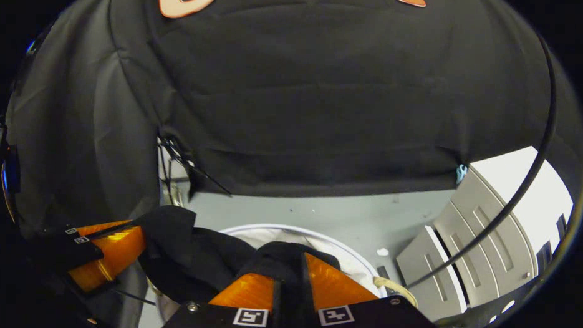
> What's the distance between the spot at x=232, y=149 and the grey floor at x=323, y=212?
Approximately 60.4cm.
> What's the camera's distance to the spot at x=395, y=174?
I'd say 105.6cm.
> Quick one: how much further out is the grey floor at x=323, y=212 than the spot at x=156, y=127?
The grey floor at x=323, y=212 is 21.6cm farther back.
> Which one's further back, the spot at x=153, y=72 or the spot at x=155, y=191?
The spot at x=155, y=191 is more distant.
> Along the viewing direction, how far away is the spot at x=260, y=199?
That's 115.4cm.
